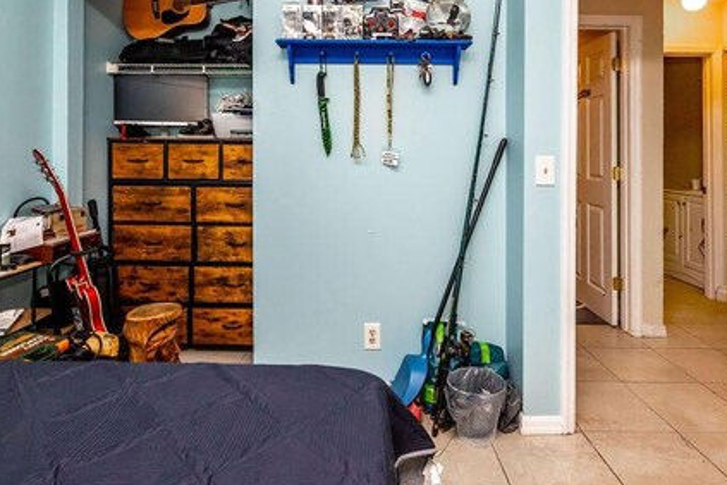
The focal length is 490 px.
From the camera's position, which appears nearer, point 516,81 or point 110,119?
point 516,81

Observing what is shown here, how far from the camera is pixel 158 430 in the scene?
38.1 inches

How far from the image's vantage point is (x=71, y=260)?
7.32 ft

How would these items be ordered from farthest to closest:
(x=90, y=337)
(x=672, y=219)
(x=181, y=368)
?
1. (x=672, y=219)
2. (x=90, y=337)
3. (x=181, y=368)

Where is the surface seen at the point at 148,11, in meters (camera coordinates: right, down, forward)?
(-1.37, -1.47, 2.89)

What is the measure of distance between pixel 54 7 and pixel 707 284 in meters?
5.38

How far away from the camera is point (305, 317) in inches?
99.3

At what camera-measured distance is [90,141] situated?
8.64 ft

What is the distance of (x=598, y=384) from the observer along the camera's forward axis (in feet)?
9.36

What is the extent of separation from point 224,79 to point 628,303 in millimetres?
3150

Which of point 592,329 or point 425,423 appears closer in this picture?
point 425,423

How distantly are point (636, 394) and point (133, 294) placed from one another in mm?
2771

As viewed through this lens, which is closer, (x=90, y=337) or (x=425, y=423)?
(x=90, y=337)

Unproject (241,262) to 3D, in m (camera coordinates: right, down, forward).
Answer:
(-0.73, 0.11, 2.84)

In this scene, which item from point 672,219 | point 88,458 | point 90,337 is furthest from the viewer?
point 672,219

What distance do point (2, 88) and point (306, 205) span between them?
1.48 meters

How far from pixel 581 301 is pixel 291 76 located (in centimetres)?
310

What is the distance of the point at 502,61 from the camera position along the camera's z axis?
2.45 m

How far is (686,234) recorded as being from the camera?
515cm

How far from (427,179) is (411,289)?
56 centimetres

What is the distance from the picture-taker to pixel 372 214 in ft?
8.23

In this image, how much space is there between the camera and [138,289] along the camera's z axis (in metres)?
2.81

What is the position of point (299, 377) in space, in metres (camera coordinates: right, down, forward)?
(-0.17, 0.34, 1.25)
